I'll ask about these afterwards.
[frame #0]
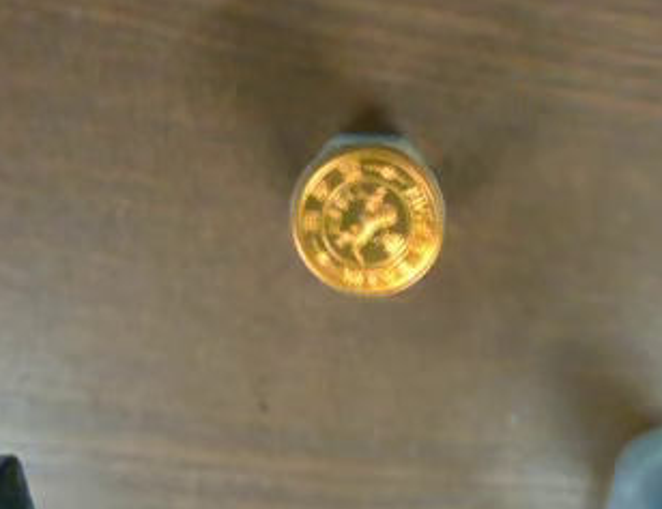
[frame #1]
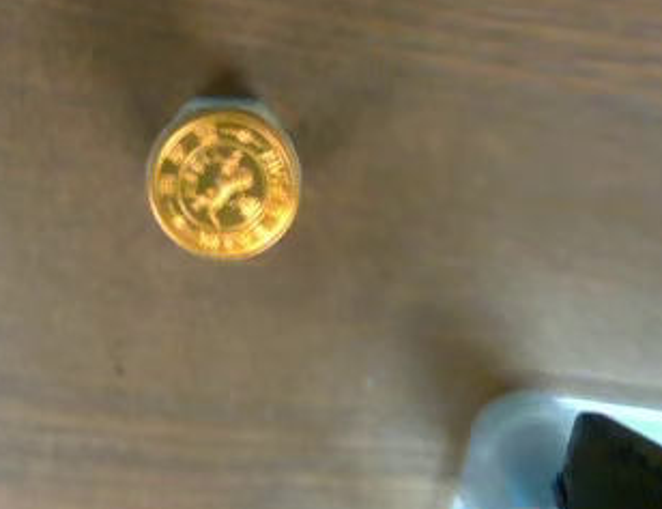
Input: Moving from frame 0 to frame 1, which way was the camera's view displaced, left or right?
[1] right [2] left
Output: 1
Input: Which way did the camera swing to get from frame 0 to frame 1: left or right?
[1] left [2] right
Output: 2
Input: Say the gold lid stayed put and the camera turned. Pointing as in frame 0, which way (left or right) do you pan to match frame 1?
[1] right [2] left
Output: 1
